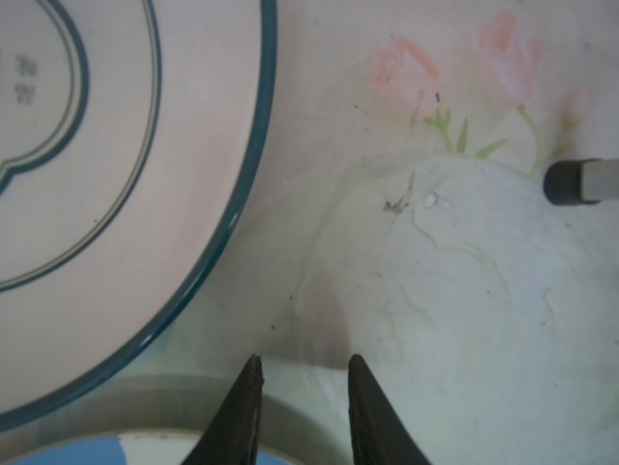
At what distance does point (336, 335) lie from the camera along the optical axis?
105mm

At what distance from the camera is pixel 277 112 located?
0.301 ft

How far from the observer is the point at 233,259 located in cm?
9.8

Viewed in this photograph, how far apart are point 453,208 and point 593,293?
0.073m

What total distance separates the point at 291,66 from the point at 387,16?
1.55 inches

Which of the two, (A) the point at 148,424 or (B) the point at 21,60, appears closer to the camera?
(B) the point at 21,60

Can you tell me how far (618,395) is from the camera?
0.392ft

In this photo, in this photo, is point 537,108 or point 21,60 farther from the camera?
point 537,108

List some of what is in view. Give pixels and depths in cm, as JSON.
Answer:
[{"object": "teal-rimmed white plate", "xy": [194, 120], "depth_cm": 8.8}]

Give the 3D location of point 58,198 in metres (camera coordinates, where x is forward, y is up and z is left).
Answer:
(0.086, 0.011, 0.083)

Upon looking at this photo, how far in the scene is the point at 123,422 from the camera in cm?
10.1

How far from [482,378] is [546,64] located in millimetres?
121

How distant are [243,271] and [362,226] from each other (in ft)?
0.158

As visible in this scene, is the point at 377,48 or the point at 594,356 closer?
the point at 377,48

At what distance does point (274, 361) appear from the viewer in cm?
10.4

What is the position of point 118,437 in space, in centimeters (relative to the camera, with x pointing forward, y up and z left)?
(9.0, -6.5, 6.5)

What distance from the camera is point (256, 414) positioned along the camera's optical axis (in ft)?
0.223

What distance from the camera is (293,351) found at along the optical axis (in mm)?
104
